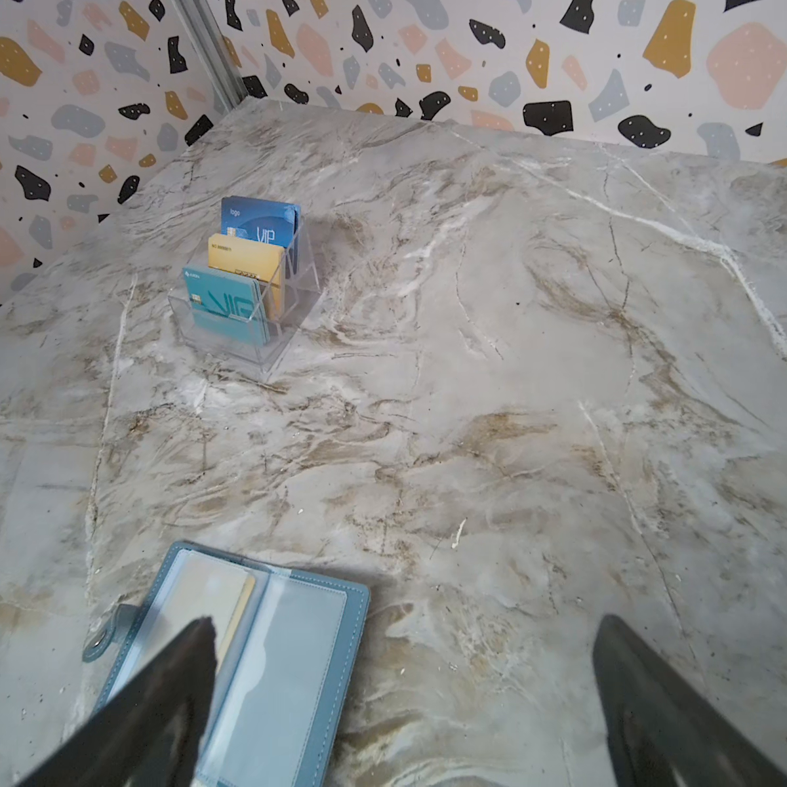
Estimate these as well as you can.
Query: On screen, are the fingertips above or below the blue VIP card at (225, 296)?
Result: below
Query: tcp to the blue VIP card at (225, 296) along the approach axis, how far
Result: about 30.5 cm
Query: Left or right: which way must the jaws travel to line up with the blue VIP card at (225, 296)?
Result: left
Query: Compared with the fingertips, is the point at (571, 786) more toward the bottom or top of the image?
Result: bottom
